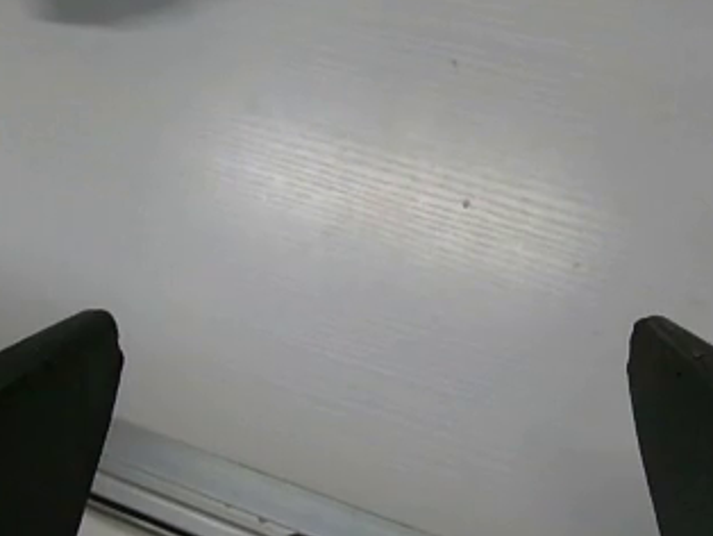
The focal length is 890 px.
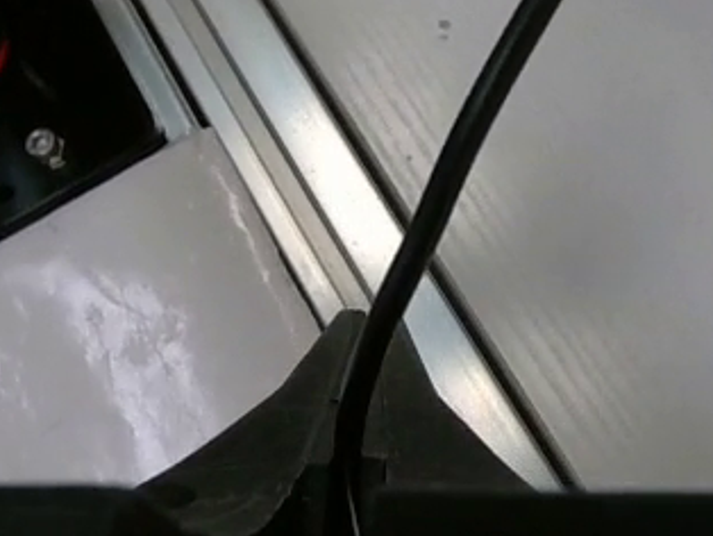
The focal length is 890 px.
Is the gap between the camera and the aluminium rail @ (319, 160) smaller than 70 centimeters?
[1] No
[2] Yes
[2]
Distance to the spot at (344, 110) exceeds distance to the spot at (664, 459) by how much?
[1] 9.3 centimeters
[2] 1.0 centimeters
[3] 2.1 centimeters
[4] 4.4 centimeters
[4]
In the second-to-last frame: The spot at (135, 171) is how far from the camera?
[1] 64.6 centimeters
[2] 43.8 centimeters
[2]
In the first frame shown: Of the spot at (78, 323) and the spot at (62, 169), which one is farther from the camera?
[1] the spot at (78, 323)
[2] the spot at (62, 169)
[2]
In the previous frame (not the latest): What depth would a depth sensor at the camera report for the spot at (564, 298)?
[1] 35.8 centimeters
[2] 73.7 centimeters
[1]
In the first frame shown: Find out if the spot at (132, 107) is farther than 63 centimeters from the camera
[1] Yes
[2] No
[2]
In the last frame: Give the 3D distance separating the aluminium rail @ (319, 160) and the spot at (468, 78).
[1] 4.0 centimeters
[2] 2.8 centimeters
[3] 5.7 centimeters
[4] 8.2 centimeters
[3]
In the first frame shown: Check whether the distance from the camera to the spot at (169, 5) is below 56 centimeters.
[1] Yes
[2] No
[1]
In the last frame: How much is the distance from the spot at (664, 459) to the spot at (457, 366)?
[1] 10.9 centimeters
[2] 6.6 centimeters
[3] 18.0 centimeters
[2]
